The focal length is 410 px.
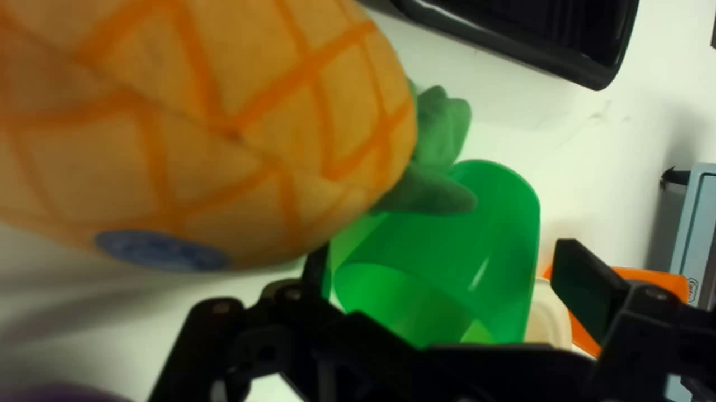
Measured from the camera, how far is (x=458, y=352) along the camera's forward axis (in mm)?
94

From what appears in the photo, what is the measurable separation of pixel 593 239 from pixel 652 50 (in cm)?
18.9

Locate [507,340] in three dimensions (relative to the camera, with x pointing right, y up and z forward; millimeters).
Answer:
(52, -49, 144)

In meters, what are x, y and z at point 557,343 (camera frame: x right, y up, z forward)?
(0.123, -0.088, 0.254)

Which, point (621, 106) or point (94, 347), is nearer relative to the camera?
point (94, 347)

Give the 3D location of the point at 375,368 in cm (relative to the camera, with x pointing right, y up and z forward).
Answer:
(0.3, -3.3, 8.2)

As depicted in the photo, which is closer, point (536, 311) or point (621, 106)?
point (536, 311)

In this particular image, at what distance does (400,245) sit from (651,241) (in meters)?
0.470

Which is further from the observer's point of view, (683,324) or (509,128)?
(509,128)

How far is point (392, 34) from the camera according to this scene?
0.179 m

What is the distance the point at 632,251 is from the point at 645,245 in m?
0.042

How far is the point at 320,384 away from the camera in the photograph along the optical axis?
3.91 inches

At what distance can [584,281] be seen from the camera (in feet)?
0.441

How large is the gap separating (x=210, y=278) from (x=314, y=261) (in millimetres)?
40

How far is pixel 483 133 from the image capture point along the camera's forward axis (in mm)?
234

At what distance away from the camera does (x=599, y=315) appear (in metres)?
0.128

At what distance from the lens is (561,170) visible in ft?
0.994

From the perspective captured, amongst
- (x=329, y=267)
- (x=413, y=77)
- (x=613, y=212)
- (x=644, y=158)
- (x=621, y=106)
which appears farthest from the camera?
(x=644, y=158)

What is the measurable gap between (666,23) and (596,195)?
19.8 centimetres

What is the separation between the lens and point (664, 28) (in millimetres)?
396

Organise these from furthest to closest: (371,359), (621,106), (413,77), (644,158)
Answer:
1. (644,158)
2. (621,106)
3. (413,77)
4. (371,359)

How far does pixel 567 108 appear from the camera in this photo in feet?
0.964

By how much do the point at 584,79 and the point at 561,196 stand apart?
10.0 centimetres
